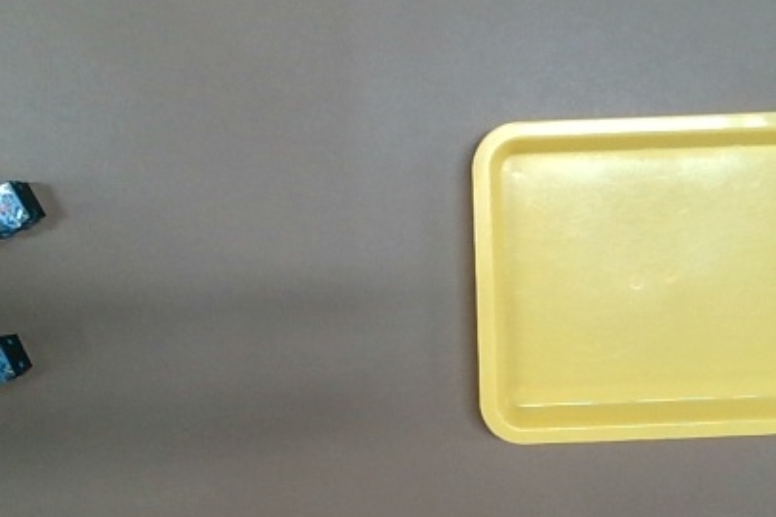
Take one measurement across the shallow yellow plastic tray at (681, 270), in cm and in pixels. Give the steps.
Real span ≈ 26.2 cm
Opposite edges: (679, 116), (692, 435)
Span in the image = √((692 - 679)² + (435 - 116)²) = 319 px
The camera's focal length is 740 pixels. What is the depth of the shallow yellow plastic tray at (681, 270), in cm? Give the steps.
Distance from the camera = focal length × real span / span in the image = 740 × 26.2 / 319 = 60.8 cm
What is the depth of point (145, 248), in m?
0.619
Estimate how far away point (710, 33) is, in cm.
58.4
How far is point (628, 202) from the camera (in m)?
0.610
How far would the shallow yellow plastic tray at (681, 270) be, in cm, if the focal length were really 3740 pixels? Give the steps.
Distance from the camera = focal length × real span / span in the image = 3740 × 26.2 / 319 = 307.2 cm
